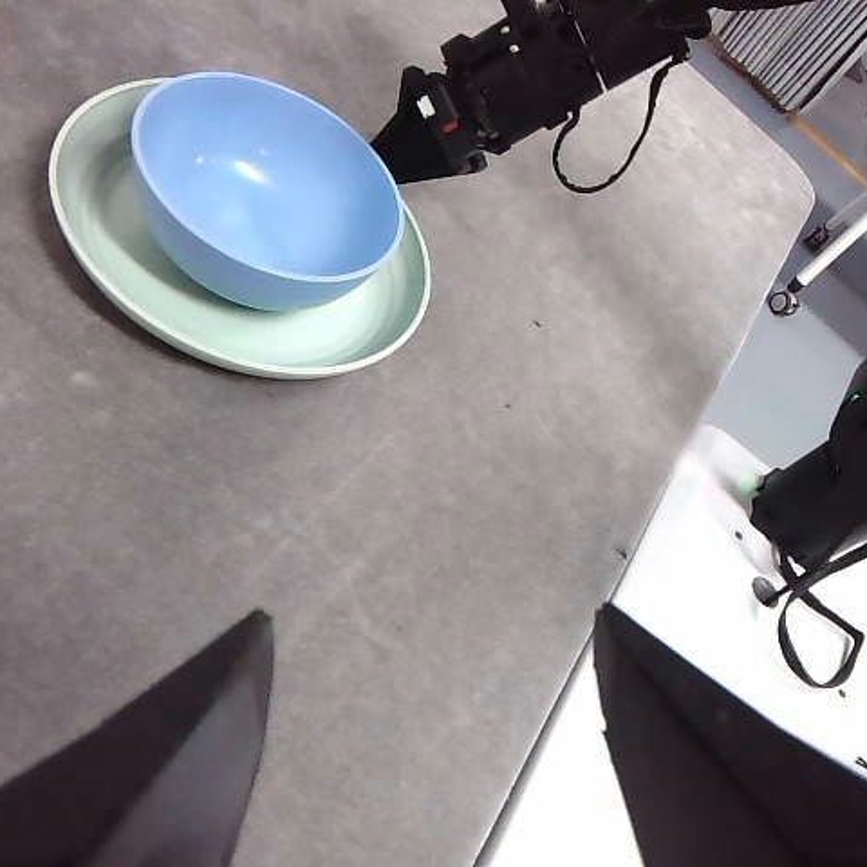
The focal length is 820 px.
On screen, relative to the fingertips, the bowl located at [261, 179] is higher.
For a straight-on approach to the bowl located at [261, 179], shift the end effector 10.1 cm left and 4.3 cm up.
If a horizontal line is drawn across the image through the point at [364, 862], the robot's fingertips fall above it.
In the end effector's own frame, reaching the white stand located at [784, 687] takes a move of 19.7 cm right, 22.8 cm down and 28.3 cm forward.
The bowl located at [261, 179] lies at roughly 46.8 cm from the camera.
